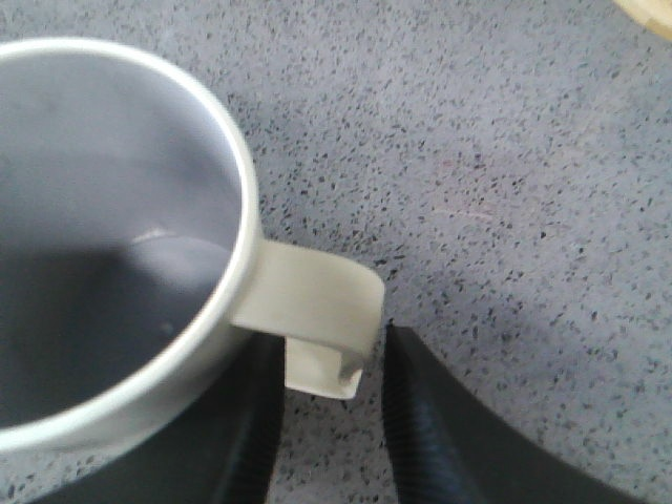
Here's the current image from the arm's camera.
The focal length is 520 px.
Operator: How far is the spot at pixel (x=61, y=210) from where the picture was taken, in millimeters? Reply in plain English.
Robot: Depth: 156 mm.
Operator: How far is the spot at pixel (x=41, y=110) from where the picture was taken, in millimeters? Reply in plain English.
Robot: Depth: 129 mm.
Operator: How far is the spot at pixel (x=507, y=362) from where the picture was taken, in millimeters? Reply in plain English.
Robot: Depth: 181 mm.
Operator: How far is the spot at pixel (x=469, y=87) from where the picture was taken, in millimeters? Reply in plain English.
Robot: Depth: 233 mm.
Operator: How far is the spot at pixel (x=607, y=268) from where the picture was taken, in millimeters? Reply in plain English.
Robot: Depth: 197 mm.
